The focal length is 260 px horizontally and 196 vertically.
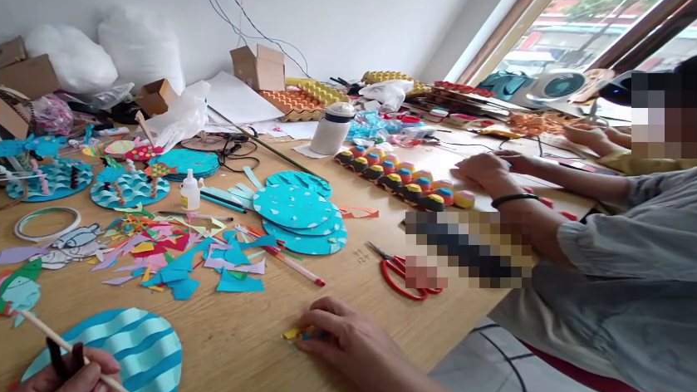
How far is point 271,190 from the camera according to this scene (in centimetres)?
52.7

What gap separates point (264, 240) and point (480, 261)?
35.7 centimetres

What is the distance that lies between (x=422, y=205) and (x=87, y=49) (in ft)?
3.361

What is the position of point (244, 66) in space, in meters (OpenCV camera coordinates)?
(-0.378, -0.687, 0.917)

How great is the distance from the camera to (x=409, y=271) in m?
0.490

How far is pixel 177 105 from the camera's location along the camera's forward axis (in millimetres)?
537

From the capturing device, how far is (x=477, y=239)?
0.631 meters

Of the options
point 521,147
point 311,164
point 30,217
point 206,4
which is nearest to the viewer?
point 30,217

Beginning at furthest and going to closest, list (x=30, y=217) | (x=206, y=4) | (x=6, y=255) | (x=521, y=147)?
1. (x=521, y=147)
2. (x=206, y=4)
3. (x=30, y=217)
4. (x=6, y=255)

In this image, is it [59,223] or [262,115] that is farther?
[262,115]

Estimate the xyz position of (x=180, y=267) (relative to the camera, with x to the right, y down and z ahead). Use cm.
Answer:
(-22.6, 14.1, 32.7)

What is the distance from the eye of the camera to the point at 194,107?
554 millimetres

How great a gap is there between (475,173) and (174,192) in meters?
0.703

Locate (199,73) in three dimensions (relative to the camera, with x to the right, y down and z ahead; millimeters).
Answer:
(-547, -644, 845)

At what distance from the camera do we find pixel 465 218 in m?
0.687

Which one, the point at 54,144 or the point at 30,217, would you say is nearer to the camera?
the point at 30,217

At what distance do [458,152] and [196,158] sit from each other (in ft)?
2.801

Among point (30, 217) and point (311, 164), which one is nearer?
point (30, 217)

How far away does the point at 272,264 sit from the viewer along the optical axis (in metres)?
0.397

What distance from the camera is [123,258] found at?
0.985 ft

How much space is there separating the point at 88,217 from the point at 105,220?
0.032m

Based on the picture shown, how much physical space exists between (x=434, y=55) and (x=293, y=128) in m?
1.925

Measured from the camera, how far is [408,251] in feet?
1.742
